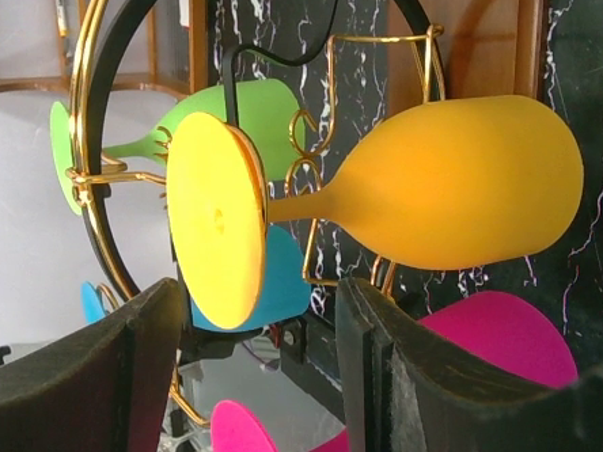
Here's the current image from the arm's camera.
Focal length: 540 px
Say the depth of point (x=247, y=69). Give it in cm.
Roughly 65.5 cm.
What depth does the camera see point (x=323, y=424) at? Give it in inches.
Roughly 27.7 in.
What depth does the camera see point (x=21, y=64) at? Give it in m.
Roughly 0.744 m.
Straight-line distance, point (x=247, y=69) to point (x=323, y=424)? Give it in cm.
Roughly 46.5 cm.
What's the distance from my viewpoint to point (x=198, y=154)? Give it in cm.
Roughly 18.5 cm.
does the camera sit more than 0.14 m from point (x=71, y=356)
No.
